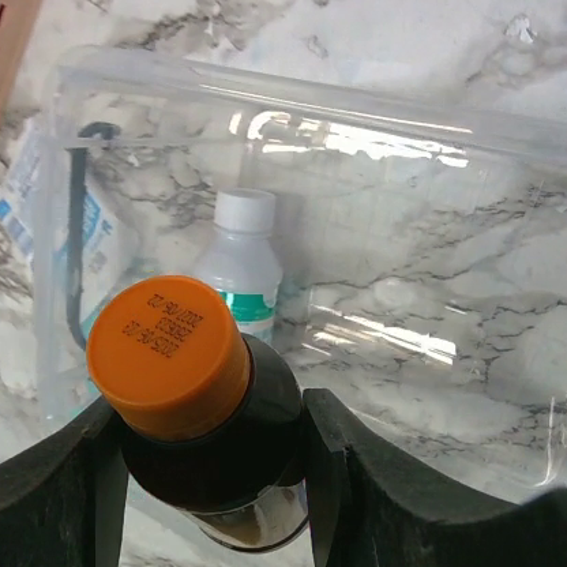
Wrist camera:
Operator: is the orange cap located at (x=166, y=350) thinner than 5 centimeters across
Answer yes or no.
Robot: Yes.
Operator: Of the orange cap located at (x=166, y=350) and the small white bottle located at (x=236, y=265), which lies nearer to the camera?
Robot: The orange cap.
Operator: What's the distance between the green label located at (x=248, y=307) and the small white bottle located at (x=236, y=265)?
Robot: Approx. 2.1 centimeters.
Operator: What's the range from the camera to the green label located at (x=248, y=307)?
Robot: Approx. 25.9 centimeters.
